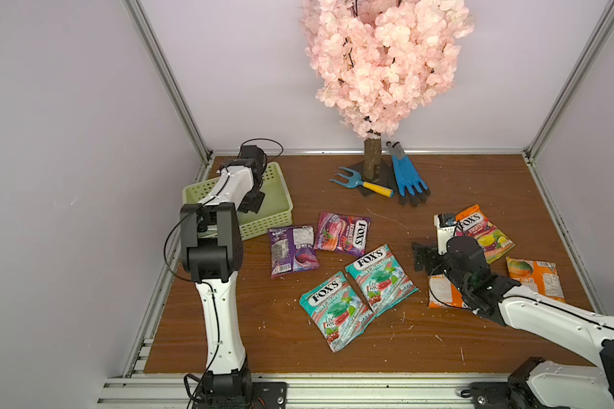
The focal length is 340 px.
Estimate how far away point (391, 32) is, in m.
0.663
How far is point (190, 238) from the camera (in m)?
0.602
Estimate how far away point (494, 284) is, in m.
0.654
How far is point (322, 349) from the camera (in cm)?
81.9
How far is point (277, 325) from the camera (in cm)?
86.4
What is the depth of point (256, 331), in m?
0.850
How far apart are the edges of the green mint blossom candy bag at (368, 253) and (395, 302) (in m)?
0.145
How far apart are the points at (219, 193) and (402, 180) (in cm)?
61.9
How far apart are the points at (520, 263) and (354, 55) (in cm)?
70.2
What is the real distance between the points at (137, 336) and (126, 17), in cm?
81.3
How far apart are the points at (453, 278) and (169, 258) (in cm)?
82.3
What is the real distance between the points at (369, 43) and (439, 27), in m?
0.139
